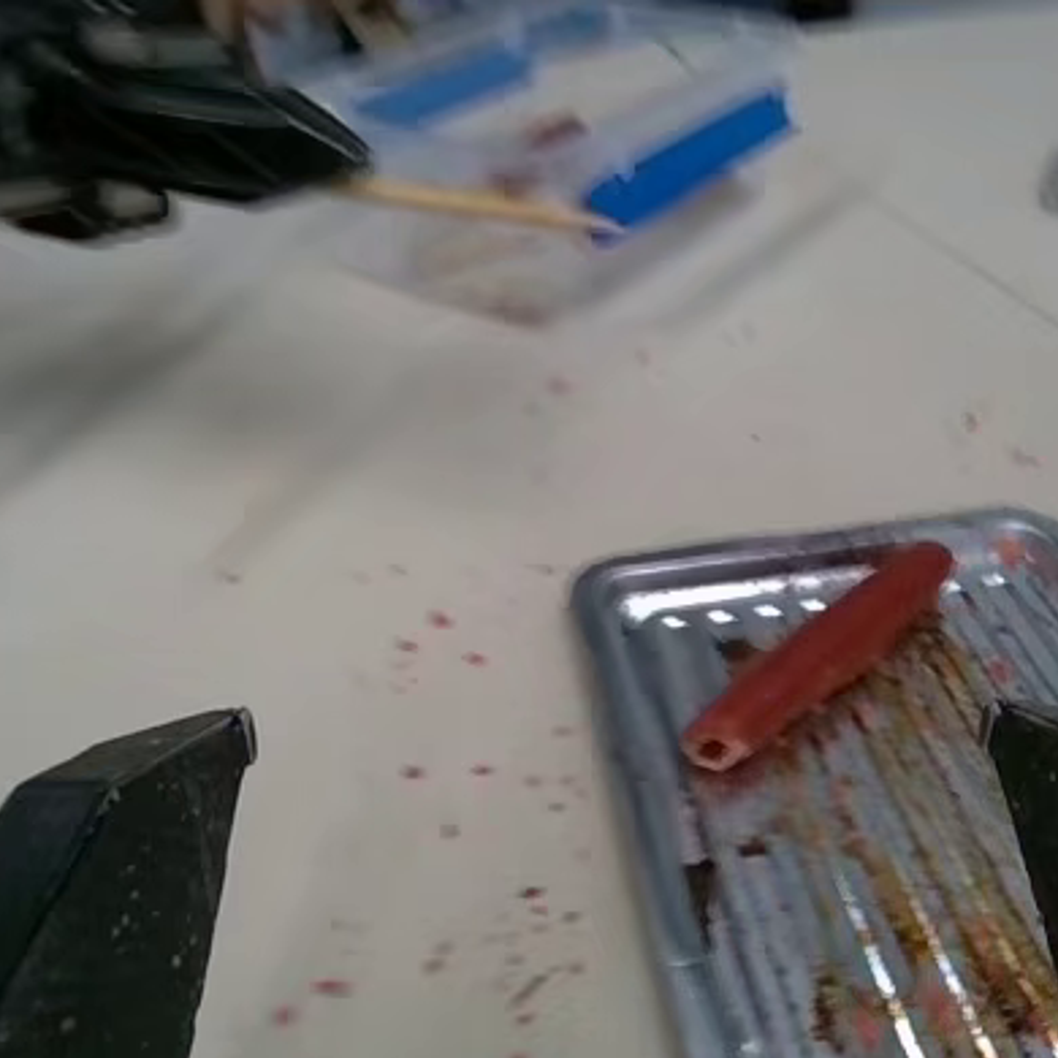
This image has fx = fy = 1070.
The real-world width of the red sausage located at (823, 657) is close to 1.6 centimeters.
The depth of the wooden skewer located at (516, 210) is 33.6 centimeters.
